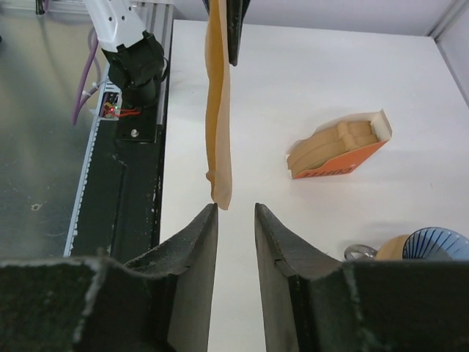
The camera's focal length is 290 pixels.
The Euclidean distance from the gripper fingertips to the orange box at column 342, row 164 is 15.6 in.
